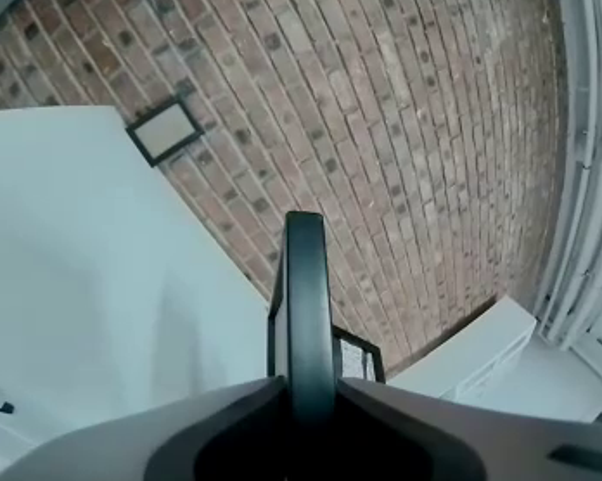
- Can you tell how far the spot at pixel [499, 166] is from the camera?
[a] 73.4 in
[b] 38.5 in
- b
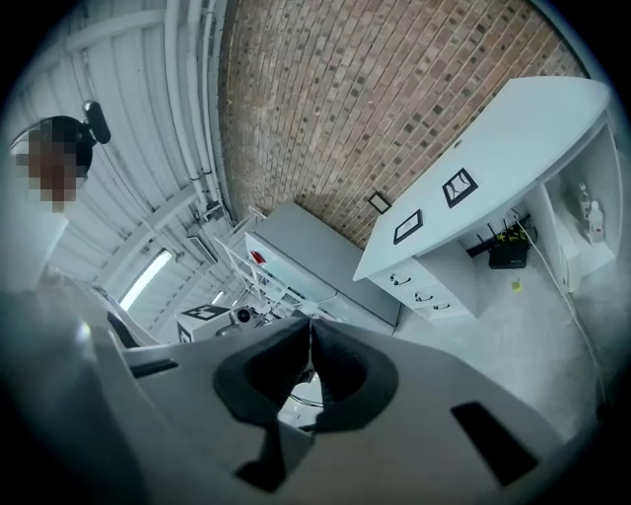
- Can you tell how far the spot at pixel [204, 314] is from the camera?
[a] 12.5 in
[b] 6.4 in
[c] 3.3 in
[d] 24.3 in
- b
